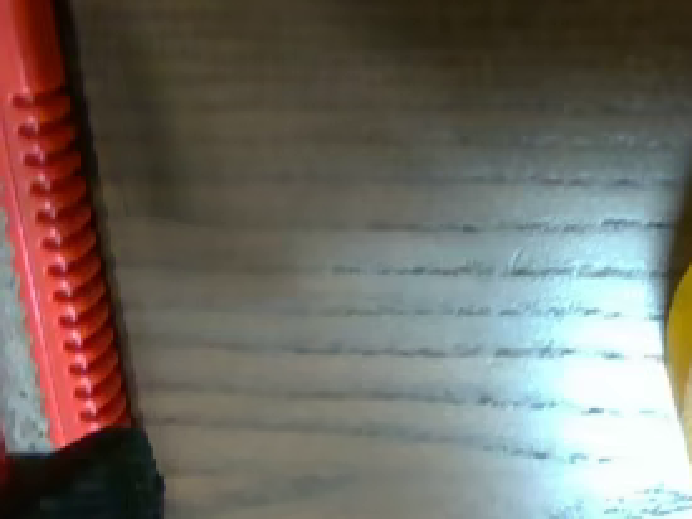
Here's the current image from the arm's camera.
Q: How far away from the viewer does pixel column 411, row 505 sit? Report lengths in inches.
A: The camera is 5.7 inches from pixel column 411, row 505.
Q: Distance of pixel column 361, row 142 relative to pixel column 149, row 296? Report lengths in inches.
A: I'd say 1.7 inches.
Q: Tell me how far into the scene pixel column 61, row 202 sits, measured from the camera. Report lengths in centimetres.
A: The camera is 12.4 centimetres from pixel column 61, row 202.
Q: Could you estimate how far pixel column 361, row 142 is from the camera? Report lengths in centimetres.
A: Approximately 11.9 centimetres.
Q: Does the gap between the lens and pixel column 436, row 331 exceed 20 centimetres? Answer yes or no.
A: no
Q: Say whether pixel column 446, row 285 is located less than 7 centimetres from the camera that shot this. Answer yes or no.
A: no
